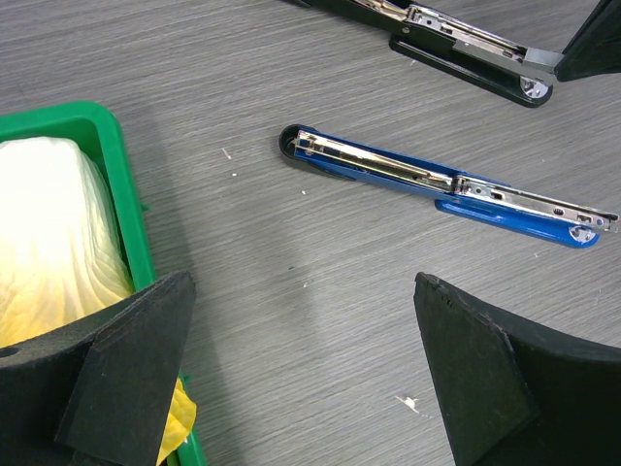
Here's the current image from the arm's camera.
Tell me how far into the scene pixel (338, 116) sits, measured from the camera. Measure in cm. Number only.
31.2
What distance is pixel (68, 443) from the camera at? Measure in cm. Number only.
7.1
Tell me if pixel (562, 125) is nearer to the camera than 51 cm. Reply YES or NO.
YES.
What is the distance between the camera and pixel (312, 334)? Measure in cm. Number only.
29.3
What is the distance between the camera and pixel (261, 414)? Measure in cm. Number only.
28.2
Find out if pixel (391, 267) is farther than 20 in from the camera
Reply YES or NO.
NO.
